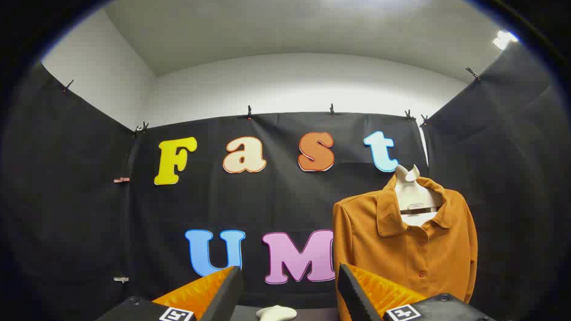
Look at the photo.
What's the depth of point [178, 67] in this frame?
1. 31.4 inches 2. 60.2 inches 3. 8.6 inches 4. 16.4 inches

2

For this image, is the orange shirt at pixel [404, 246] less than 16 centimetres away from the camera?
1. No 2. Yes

1

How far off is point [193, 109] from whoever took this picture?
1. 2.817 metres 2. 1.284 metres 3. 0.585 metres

2

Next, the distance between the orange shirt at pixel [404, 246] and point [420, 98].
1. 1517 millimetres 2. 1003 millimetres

1

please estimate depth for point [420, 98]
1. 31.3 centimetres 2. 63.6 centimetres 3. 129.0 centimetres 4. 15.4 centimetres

3

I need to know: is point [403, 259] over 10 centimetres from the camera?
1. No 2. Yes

2

